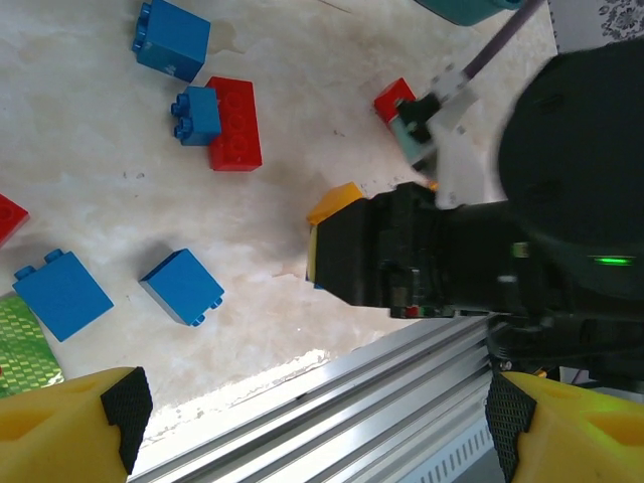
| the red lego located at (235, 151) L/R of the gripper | Left |
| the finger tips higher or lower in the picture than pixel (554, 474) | Higher |
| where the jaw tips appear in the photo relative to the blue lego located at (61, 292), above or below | Below |
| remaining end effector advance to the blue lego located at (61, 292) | 11 cm |
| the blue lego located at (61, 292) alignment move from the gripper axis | Left 14 cm, down 4 cm |
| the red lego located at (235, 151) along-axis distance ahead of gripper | 21 cm |
